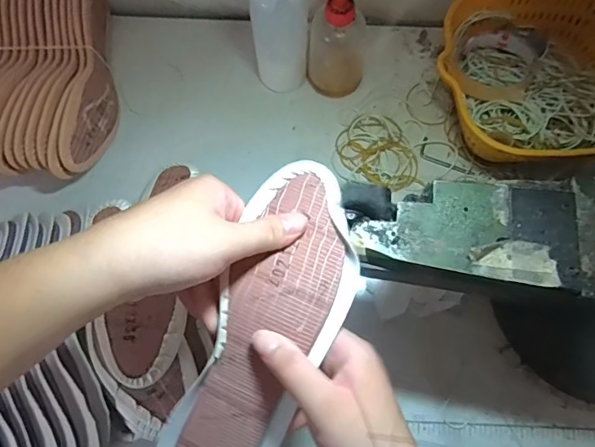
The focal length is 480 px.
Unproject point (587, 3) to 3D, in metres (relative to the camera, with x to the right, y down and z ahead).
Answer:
(0.313, -0.237, 0.518)

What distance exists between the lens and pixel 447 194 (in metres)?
0.33

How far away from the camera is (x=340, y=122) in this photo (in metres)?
0.55

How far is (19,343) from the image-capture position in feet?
0.77

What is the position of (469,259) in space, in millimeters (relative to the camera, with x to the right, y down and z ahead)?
(116, 24, 317)

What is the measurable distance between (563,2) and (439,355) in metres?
0.40

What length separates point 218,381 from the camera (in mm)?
313

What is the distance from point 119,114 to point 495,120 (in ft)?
1.38

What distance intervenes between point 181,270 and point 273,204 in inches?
3.53

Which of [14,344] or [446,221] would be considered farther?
[446,221]

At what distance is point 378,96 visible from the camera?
1.829 feet

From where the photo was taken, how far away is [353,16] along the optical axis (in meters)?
0.47

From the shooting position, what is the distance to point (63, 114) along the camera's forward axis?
1.588ft

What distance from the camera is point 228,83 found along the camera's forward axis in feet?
1.92

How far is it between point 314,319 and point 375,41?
0.40 meters

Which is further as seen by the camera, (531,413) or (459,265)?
(531,413)

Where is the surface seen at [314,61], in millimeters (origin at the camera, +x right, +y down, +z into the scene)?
(19, -175, 528)

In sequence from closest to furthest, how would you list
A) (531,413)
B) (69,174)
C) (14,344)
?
(14,344), (531,413), (69,174)

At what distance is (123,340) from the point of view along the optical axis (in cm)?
40.9

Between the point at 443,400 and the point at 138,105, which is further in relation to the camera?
the point at 138,105

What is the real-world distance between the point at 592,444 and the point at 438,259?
0.955 ft

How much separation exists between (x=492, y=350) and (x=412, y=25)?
1.287 feet

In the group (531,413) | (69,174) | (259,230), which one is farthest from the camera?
(69,174)
